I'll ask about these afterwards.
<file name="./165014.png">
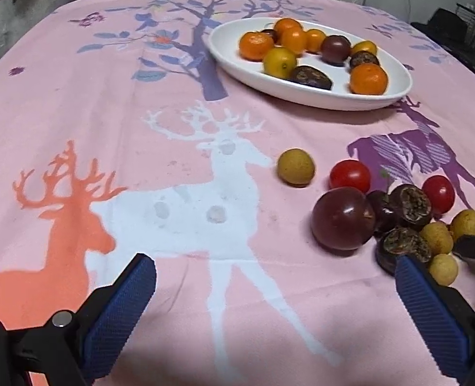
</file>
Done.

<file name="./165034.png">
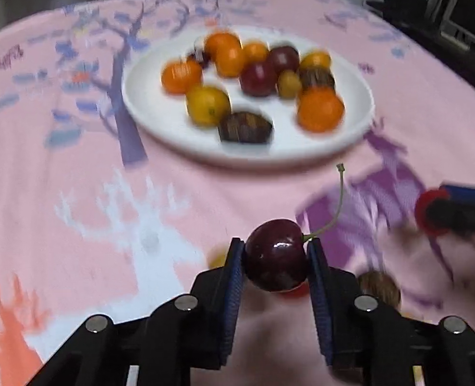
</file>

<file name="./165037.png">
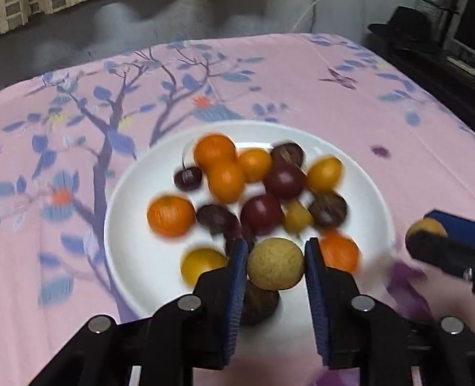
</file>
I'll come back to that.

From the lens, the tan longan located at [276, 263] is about 11 centimeters away.
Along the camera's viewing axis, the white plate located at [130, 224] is 26 centimeters out.
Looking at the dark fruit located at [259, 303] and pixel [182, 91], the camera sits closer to the dark fruit located at [259, 303].
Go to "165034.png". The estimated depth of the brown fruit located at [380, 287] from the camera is 15 centimeters.
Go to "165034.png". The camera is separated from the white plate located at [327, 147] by 21 centimeters.
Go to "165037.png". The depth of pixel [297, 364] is 19 centimeters.
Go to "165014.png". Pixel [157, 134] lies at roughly 24 centimeters from the camera.
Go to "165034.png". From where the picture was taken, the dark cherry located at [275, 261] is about 11 centimeters away.
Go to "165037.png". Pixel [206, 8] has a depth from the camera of 86 centimeters.
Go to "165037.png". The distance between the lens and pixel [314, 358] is 20 centimeters.
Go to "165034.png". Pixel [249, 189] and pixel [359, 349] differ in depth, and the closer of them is pixel [359, 349].
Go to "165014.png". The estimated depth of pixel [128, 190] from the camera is 19 centimeters.
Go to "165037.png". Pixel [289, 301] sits 22 centimeters from the camera.
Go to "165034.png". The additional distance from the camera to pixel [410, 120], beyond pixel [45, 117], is 5 centimeters.
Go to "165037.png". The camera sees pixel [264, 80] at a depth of 46 centimeters.
